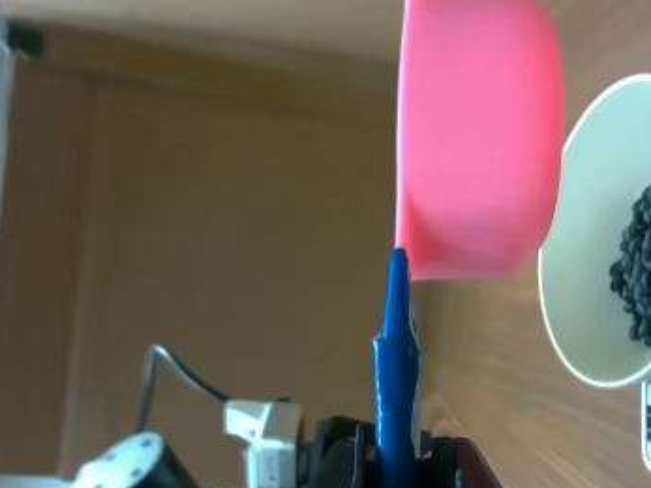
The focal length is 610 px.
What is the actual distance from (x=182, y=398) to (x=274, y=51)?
0.600 m

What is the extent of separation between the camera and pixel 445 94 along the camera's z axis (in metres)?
0.123

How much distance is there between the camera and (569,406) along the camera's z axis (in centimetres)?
52.7

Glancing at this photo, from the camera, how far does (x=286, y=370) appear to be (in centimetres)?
105.4

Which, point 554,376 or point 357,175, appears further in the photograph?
point 357,175

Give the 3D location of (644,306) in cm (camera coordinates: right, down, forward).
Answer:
(18.8, 3.7, 33.7)

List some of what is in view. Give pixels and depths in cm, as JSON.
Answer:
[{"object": "scoop", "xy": [469, 132], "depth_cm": 12.2}, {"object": "bowl", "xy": [576, 314], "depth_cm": 37.0}]

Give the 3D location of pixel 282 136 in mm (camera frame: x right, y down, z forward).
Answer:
(-70, -184, 1058)

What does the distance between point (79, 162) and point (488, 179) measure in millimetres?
1027

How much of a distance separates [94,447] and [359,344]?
18.09 inches

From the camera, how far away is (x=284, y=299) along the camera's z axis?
1.056 m

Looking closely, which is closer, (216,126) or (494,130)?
(494,130)

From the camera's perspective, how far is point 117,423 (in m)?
1.046

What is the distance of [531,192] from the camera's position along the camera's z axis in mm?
122

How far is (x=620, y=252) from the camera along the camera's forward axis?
379 millimetres

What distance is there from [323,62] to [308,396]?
1.888 feet

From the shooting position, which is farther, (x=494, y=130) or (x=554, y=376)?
(x=554, y=376)

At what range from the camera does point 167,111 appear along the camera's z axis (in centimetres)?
105.4
